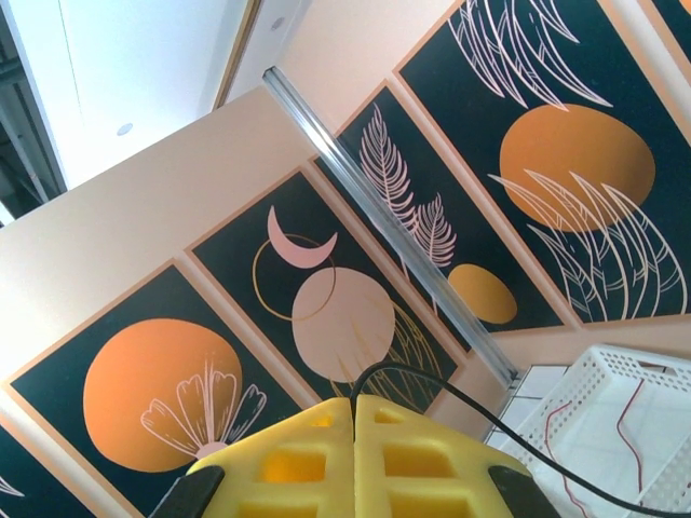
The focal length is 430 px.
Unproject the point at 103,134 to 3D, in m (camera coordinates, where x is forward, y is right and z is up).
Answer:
(2.820, -1.615, 0.862)

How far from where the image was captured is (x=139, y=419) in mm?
721

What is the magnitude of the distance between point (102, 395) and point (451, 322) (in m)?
0.770

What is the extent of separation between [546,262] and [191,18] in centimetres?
265.7

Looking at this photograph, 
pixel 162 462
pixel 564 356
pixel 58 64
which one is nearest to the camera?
pixel 162 462

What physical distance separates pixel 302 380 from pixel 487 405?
0.497 m

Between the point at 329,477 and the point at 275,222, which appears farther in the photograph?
the point at 275,222

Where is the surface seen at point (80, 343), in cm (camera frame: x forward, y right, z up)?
(70.4, -44.1, -13.4)

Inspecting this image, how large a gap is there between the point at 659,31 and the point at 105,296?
2.898 feet

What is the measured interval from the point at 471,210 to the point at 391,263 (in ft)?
0.805

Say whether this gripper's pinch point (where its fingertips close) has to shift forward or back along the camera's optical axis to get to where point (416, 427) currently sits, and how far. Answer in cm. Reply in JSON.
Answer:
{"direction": "back", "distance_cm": 1.8}

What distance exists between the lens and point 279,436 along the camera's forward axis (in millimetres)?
73

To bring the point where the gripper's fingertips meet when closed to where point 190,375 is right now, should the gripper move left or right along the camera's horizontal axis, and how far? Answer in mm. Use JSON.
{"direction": "left", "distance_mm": 284}

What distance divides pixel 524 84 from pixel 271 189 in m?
0.527

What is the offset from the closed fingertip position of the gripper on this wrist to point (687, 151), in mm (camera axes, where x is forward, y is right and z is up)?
(457, 444, 180)

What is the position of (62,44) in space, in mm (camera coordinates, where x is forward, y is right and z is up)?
(2027, -1359, 1050)

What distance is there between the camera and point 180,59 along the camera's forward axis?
9.189 feet

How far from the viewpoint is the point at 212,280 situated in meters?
0.827

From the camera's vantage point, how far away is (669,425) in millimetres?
675

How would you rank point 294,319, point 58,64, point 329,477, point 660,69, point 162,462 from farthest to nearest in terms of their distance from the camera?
point 58,64 > point 294,319 > point 162,462 > point 660,69 > point 329,477

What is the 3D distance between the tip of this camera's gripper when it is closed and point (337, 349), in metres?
0.838

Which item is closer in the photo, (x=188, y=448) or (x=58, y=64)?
(x=188, y=448)

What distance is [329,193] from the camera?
3.236ft

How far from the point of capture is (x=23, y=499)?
63.4 centimetres

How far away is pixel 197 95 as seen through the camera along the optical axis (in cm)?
328.4

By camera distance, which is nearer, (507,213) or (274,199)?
(507,213)

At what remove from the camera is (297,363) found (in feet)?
2.856
